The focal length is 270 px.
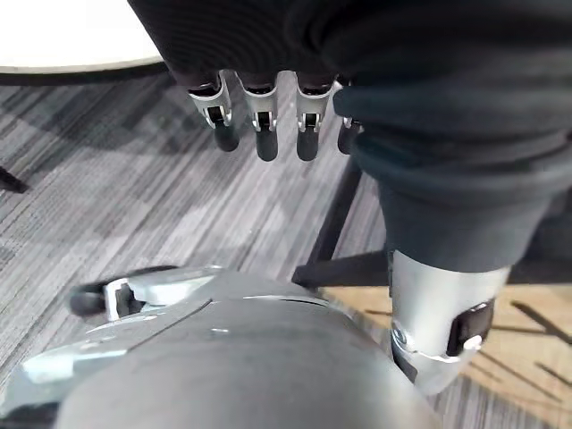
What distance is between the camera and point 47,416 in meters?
0.090

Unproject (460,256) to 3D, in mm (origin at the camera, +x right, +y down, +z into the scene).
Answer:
(40, 9, 65)

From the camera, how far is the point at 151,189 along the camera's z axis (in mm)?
539

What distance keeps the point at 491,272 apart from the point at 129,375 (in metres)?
0.123

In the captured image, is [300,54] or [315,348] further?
[315,348]

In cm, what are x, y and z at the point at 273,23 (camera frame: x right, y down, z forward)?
(-0.5, -5.1, 7.0)

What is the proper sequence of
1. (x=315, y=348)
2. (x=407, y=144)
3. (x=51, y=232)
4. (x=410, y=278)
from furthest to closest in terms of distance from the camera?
(x=51, y=232), (x=315, y=348), (x=410, y=278), (x=407, y=144)

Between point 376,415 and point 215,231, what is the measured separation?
51.1cm

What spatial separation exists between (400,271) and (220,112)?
0.126 m

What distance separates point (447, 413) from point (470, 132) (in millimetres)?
815

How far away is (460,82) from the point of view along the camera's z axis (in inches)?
1.72

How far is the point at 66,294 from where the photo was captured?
0.458 meters

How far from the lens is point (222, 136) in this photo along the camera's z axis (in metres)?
0.169

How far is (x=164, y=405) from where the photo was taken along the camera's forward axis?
0.088m

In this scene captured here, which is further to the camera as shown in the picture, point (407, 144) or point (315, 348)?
point (315, 348)

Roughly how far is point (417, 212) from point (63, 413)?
12.9cm

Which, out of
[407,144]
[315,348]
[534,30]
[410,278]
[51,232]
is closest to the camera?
[534,30]

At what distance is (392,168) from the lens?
6.2cm

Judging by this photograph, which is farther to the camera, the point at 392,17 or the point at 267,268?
the point at 267,268

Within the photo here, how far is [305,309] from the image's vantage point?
146 mm

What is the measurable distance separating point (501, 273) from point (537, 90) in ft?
0.137

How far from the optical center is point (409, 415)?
9.2cm

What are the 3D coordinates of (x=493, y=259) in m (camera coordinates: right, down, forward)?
(0.045, 0.009, 0.061)
